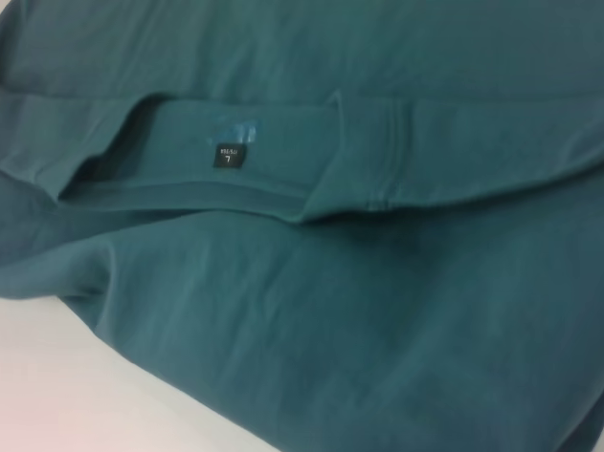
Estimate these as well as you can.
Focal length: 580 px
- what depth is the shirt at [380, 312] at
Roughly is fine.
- The z-distance from the camera to the shirt at [380, 312] is 223 mm.
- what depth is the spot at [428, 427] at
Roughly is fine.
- The z-distance from the camera to the spot at [428, 427] is 194 mm.
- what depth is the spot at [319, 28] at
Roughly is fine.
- The z-distance from the camera to the spot at [319, 28] is 311 mm.
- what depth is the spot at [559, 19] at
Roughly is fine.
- The z-distance from the camera to the spot at [559, 19] is 246 mm.
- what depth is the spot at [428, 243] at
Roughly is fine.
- The z-distance from the camera to the spot at [428, 243] is 233 mm.
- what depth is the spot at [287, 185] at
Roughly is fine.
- The z-distance from the camera to the spot at [287, 185] is 277 mm.
